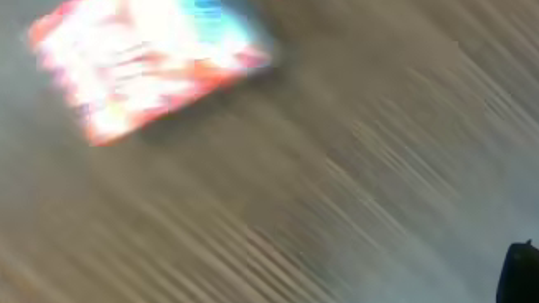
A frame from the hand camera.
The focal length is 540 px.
The estimated depth of the small red snack packet at (154, 40) from the camera is 18 centimeters.
To grasp the small red snack packet at (154, 40), the jaws have to slide left.
